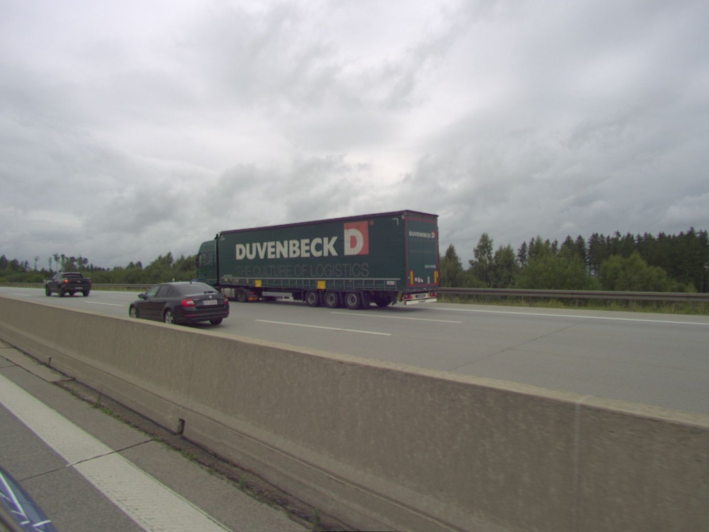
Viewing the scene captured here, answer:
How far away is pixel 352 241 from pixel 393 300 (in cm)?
323

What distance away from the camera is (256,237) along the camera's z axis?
78.4 ft

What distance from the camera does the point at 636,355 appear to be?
346 inches

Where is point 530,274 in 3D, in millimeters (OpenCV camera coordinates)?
(16572, 744, 41565)

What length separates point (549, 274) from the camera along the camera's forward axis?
133ft

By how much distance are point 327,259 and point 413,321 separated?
6639mm

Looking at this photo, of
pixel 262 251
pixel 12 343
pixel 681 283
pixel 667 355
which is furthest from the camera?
pixel 681 283

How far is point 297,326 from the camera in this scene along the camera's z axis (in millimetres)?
14240

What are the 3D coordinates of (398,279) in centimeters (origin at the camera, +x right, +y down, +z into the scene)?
(175, 53, 1777)

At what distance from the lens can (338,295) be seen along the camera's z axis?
2013 centimetres

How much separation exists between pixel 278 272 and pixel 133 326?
28.2ft

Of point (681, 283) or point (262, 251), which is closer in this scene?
point (262, 251)

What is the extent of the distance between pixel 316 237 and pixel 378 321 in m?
7.03

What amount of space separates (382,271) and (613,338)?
9.30 m

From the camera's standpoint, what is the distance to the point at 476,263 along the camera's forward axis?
18.2 m

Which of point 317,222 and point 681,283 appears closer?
point 317,222

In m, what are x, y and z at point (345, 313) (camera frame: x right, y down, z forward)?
(-0.38, 1.95, 18.54)

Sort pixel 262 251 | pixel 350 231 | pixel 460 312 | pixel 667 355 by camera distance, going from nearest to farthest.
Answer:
pixel 667 355, pixel 460 312, pixel 350 231, pixel 262 251

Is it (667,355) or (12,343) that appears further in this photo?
(12,343)

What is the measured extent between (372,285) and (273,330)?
248 inches

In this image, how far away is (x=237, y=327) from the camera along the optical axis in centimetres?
1180

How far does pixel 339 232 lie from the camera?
1987 centimetres

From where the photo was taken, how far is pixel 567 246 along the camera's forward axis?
56180mm
